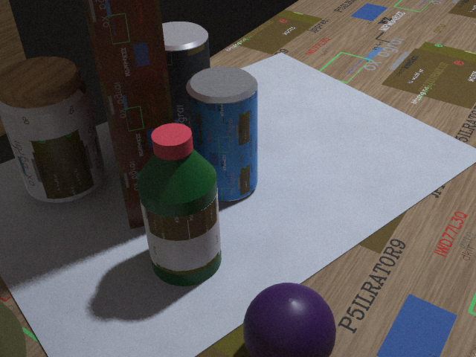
1. I'm wondering how far the jar at (x=51, y=129) is from the ball at (x=288, y=323).
28.1 centimeters
2. Distance of the spot at (x=149, y=62) from the lens?
41.2 centimeters
3. Which of the ball at (x=288, y=323) and the jar at (x=51, y=129) is at the greater distance from the camera?
the jar
4. So how far is the spot at (x=188, y=46) from the spot at (x=120, y=115)?
17.5 centimeters
5. How far is the can at (x=226, y=127) to the bottle at (x=180, y=208)?
11.0 centimeters
6. What's the depth to the bottle at (x=180, y=208)?
39.9 centimeters
7. Going by depth from the camera, is the spot at (x=188, y=46) the nearer one relative to the can at (x=226, y=127)?
no
8. what is distance of the spot at (x=120, y=115) to the camera
43.3 centimeters
